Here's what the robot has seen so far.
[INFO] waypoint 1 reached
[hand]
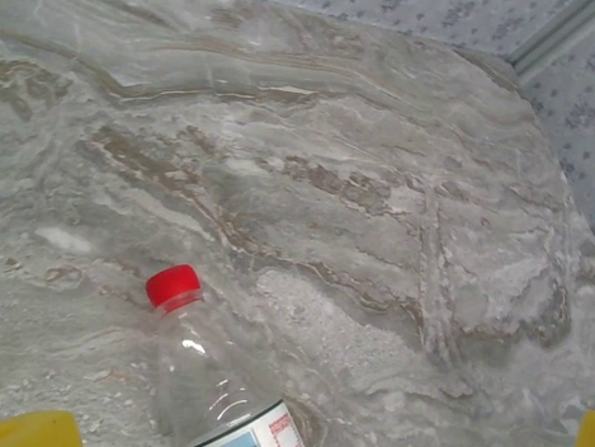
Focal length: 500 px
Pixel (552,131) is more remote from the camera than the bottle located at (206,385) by 49.8 cm.
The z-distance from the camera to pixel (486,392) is 44.8 cm.
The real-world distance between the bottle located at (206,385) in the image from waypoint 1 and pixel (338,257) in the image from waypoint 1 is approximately 17.7 cm.
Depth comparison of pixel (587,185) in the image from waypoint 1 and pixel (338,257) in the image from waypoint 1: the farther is pixel (587,185) in the image from waypoint 1.
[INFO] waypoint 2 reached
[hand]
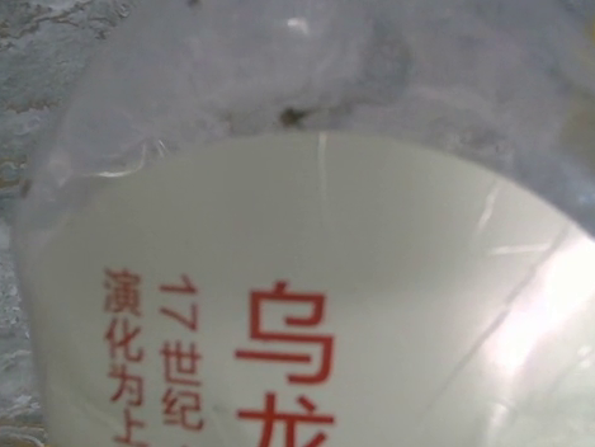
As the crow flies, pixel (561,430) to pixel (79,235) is 5.4 cm.
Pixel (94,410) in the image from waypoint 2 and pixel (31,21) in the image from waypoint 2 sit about 29.4 cm from each other.
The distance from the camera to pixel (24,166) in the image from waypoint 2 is 25.3 cm.
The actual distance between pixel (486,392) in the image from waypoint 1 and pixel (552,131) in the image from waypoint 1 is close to 52.0 cm.
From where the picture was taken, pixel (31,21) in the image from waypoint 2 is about 28.5 cm away.
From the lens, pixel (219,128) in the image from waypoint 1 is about 43.0 cm away.
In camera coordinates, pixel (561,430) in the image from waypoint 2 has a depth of 4.8 cm.
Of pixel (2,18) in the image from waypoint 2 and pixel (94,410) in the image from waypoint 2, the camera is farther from pixel (2,18) in the image from waypoint 2.
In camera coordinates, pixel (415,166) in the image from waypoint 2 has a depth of 4.8 cm.
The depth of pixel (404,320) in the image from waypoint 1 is 43.7 cm.
